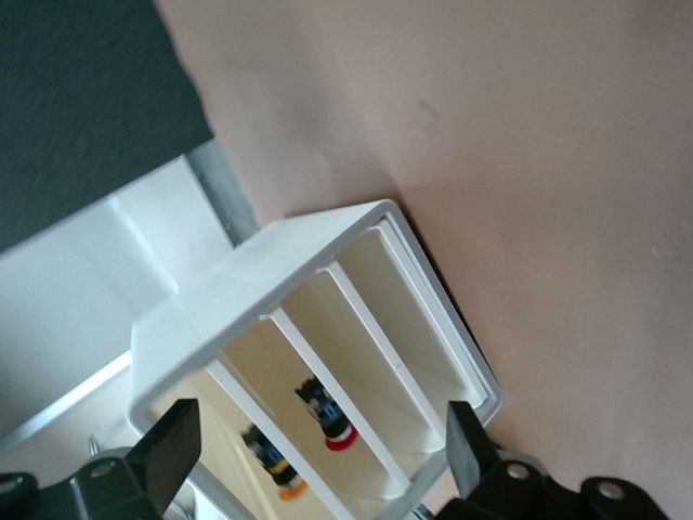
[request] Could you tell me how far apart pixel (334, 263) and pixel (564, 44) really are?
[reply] 23.8 centimeters
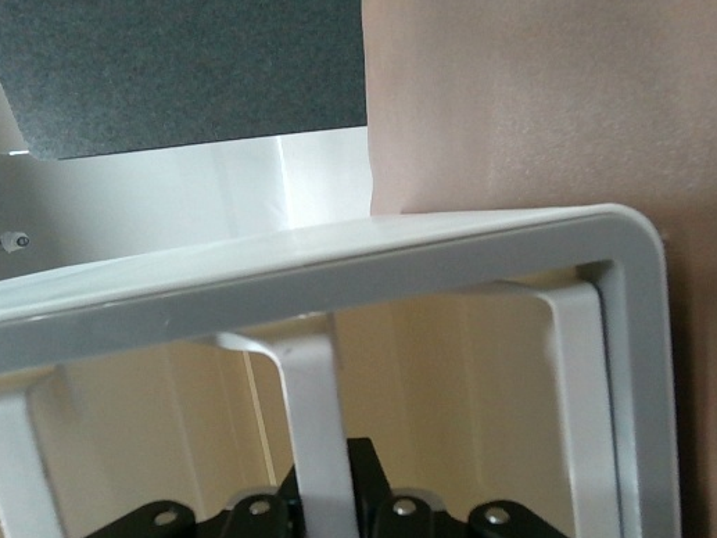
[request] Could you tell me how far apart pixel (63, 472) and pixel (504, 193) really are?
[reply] 18.9 centimeters
